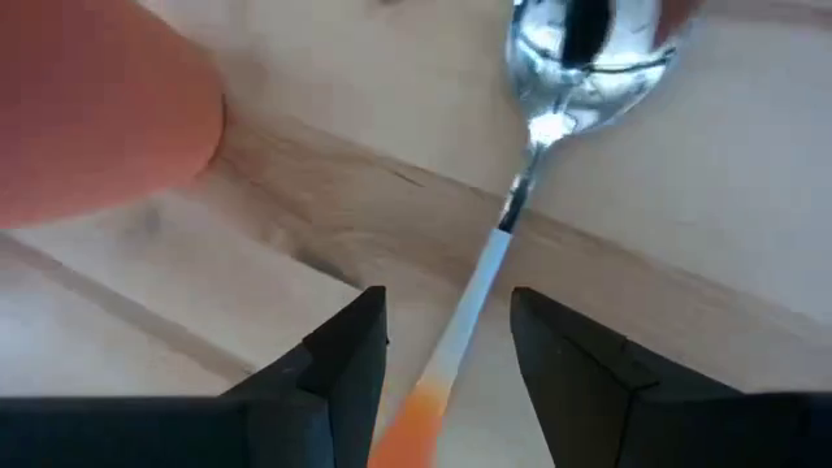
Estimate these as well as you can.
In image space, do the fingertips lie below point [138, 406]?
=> No.
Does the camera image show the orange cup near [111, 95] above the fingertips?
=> Yes.
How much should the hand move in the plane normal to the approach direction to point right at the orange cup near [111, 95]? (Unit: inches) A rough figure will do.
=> Move the gripper 3 in left and 2 in up.
